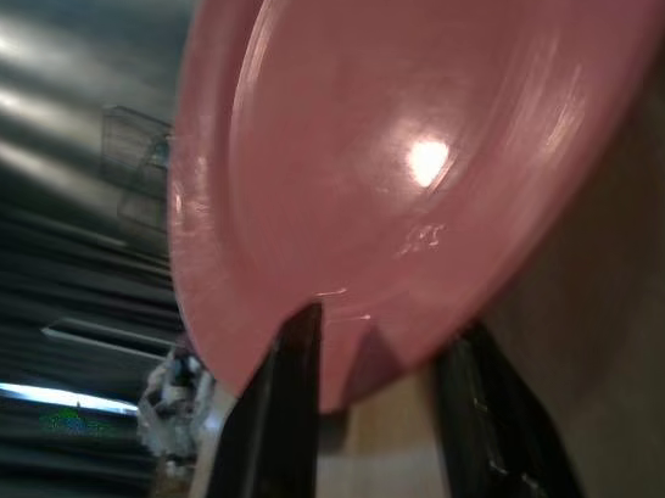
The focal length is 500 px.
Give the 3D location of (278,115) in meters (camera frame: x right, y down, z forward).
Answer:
(-0.021, -0.051, 0.189)

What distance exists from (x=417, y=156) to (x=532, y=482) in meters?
0.077

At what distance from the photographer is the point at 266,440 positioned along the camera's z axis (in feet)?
0.225

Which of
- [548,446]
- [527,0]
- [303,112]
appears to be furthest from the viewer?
[303,112]

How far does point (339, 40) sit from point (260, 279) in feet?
0.272

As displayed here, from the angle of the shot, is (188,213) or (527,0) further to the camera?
(188,213)

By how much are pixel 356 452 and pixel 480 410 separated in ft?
0.508

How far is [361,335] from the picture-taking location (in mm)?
108

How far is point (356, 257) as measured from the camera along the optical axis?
5.03 inches

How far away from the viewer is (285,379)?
0.256ft

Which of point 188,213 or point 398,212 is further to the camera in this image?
point 188,213

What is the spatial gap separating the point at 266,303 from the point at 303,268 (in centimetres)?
2.7

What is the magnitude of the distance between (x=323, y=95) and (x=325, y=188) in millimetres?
33

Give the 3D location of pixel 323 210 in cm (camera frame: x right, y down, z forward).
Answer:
(-0.3, -1.2, 14.9)

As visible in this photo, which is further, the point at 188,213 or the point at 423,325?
the point at 188,213

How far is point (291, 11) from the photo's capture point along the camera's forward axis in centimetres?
18.4

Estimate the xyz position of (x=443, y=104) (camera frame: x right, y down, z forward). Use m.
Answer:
(0.026, -0.033, 0.115)

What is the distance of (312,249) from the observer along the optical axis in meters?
0.150

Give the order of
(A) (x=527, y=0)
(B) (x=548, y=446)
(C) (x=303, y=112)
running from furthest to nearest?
(C) (x=303, y=112), (A) (x=527, y=0), (B) (x=548, y=446)

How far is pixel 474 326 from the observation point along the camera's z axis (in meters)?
0.084

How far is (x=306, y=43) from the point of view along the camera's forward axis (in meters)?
0.174

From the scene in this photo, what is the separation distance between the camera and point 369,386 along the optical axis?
0.322ft

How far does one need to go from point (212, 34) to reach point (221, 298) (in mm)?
111
